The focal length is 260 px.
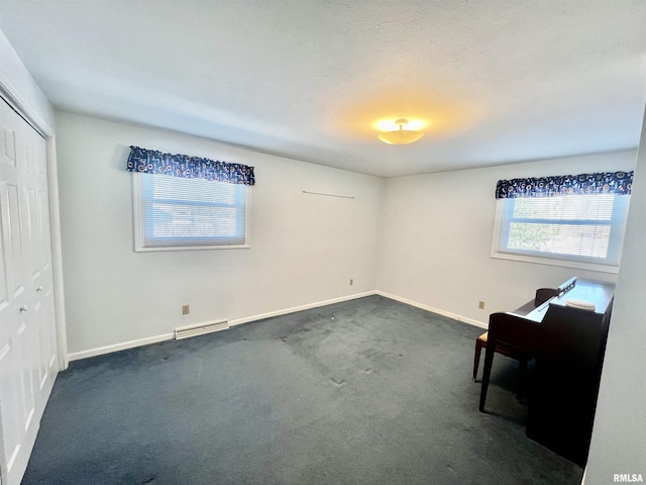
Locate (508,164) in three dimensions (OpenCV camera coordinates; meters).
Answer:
(2.46, -1.04, 3.48)

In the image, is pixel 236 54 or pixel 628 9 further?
pixel 236 54

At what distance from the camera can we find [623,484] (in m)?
1.17

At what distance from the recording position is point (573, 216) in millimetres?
3059

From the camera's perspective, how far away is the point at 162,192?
2848mm

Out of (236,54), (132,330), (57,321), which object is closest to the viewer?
(236,54)

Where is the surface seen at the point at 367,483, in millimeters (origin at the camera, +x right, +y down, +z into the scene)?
(250, 1341, 1460)

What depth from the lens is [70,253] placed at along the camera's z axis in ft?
8.04

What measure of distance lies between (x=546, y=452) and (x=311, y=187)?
11.8 feet

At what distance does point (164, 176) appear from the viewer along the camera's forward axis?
2844mm

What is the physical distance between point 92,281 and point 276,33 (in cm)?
279

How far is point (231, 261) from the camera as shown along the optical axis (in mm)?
3408

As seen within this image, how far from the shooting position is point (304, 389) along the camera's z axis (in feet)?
7.38

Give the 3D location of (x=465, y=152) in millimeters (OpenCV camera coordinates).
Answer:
(1636, -1034, 3002)

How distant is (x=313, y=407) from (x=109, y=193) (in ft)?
9.00

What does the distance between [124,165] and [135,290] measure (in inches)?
50.9

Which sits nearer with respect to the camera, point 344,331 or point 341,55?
point 341,55

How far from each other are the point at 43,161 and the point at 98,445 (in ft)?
6.92

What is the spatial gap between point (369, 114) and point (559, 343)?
2098mm

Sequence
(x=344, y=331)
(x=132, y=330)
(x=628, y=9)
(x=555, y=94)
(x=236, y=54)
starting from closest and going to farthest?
(x=628, y=9)
(x=236, y=54)
(x=555, y=94)
(x=132, y=330)
(x=344, y=331)

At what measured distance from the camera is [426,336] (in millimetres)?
3324

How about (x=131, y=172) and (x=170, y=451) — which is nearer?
(x=170, y=451)

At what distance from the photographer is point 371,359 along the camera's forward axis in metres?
2.77
